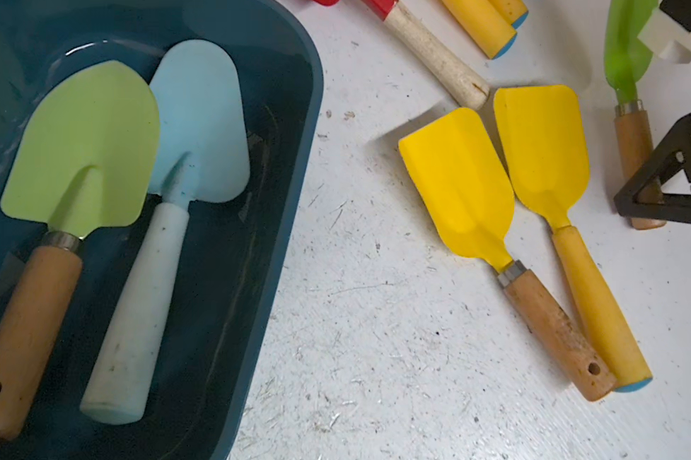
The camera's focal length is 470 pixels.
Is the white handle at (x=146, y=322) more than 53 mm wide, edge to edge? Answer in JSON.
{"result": false}
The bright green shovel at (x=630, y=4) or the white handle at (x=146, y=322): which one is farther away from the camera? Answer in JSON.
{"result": "bright green shovel"}
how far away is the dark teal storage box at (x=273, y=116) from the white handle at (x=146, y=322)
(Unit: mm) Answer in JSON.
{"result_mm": 134}
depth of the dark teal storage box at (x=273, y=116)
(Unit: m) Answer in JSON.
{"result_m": 0.290}
